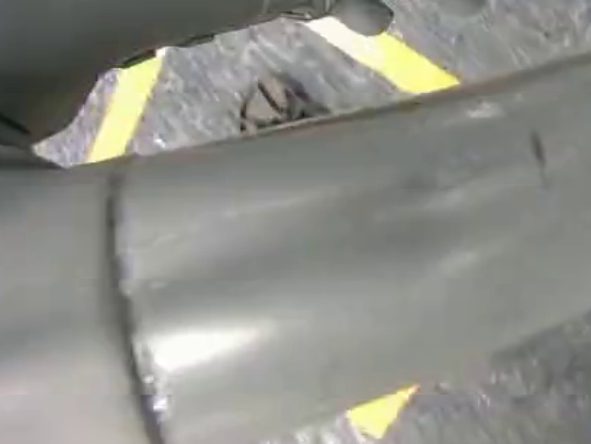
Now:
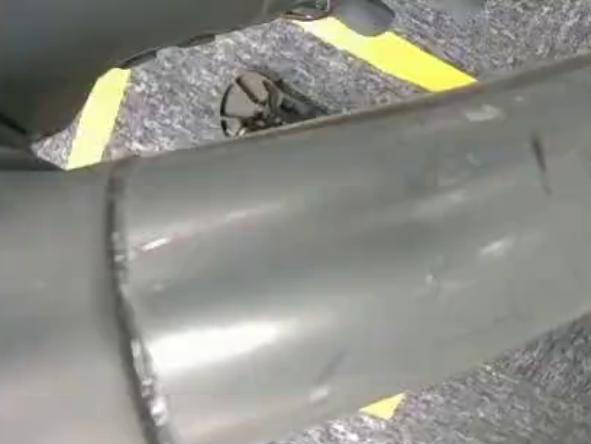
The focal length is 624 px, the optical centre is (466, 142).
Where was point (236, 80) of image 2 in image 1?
[259, 86]
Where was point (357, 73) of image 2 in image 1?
[377, 88]
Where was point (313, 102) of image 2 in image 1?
[331, 111]
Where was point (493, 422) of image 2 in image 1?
out of view
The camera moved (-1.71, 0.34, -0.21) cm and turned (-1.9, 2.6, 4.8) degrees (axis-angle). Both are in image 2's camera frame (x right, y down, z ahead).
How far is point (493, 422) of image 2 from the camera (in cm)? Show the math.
Match in image 1: out of view, so can't triangulate
Estimated depth ~ 80.7 cm
